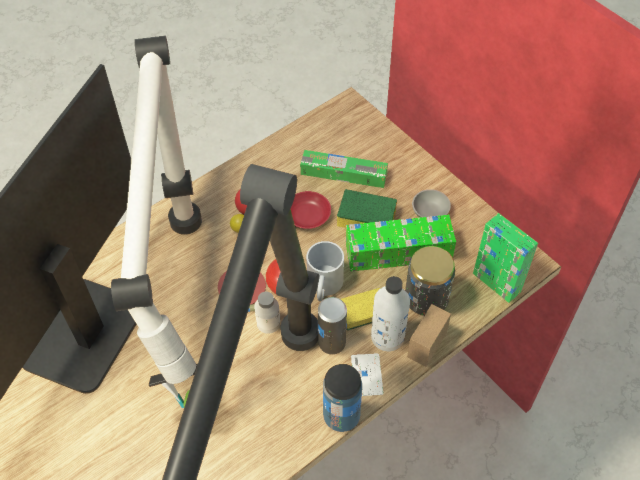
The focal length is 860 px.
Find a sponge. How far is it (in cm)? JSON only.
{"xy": [364, 208], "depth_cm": 180.2}
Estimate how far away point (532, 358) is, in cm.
235.2
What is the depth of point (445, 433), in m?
2.527
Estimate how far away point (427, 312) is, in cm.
161.6
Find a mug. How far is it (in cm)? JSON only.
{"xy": [326, 261], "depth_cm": 175.0}
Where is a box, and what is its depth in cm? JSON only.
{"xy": [344, 168], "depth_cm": 186.8}
